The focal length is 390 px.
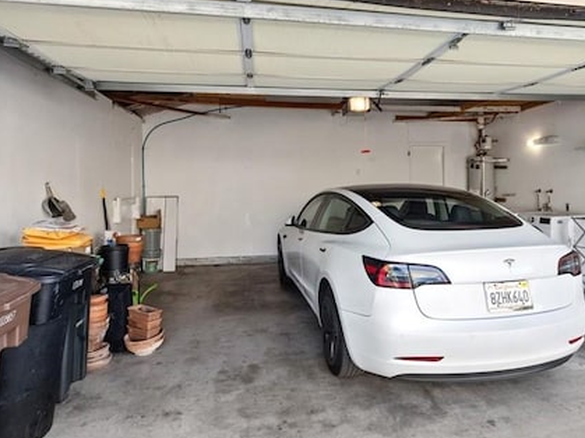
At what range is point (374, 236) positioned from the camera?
7.97 ft

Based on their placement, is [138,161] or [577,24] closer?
[577,24]

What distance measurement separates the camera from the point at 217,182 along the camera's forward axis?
6812 mm

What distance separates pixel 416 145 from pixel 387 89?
3406mm

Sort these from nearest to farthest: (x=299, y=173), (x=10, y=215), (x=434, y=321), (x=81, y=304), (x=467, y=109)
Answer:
1. (x=434, y=321)
2. (x=81, y=304)
3. (x=10, y=215)
4. (x=467, y=109)
5. (x=299, y=173)

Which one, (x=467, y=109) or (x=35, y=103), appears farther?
(x=467, y=109)

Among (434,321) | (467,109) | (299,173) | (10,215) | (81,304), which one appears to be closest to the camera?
(434,321)

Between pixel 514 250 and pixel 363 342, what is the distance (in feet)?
3.28

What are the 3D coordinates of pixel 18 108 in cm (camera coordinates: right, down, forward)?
(-216, -90, 324)

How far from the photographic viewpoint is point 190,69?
3.29 meters

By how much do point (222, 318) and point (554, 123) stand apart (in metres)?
5.36

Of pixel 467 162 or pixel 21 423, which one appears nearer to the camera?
pixel 21 423

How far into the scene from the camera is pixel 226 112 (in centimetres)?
669

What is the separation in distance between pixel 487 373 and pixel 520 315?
1.16ft

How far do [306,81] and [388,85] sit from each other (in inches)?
34.1

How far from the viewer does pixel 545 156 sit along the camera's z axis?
5559 mm

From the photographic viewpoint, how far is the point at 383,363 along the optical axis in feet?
7.04

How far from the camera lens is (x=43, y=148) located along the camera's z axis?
11.8 feet

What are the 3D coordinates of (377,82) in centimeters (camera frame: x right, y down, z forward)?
(85, -136, 366)

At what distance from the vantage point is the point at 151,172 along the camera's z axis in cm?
673

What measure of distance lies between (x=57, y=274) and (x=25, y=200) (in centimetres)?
150

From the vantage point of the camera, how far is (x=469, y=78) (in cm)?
343

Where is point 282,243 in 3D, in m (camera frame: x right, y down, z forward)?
(-0.10, 0.29, 4.82)
